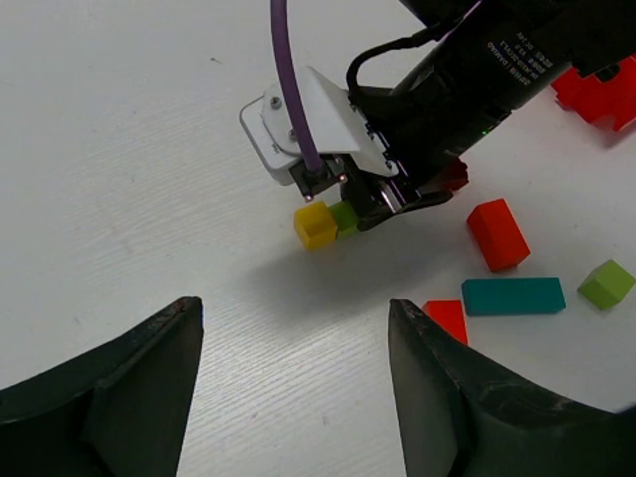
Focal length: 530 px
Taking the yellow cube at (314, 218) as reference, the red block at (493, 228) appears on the right side in the photo.
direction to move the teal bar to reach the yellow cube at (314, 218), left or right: left
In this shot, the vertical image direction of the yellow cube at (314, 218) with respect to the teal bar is up.
